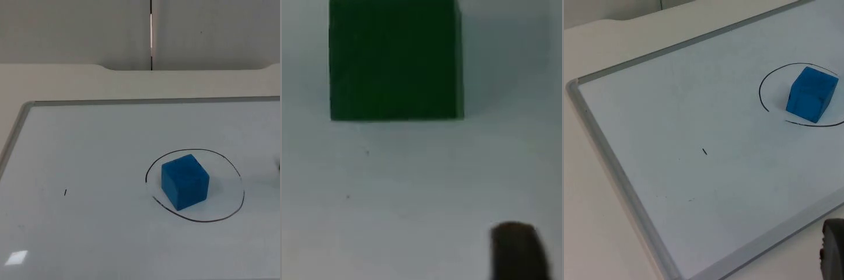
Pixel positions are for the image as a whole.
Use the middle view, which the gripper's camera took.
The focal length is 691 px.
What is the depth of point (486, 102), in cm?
30.5
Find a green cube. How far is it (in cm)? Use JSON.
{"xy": [395, 55], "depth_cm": 25.8}
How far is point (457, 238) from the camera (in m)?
0.301
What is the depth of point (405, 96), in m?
0.257
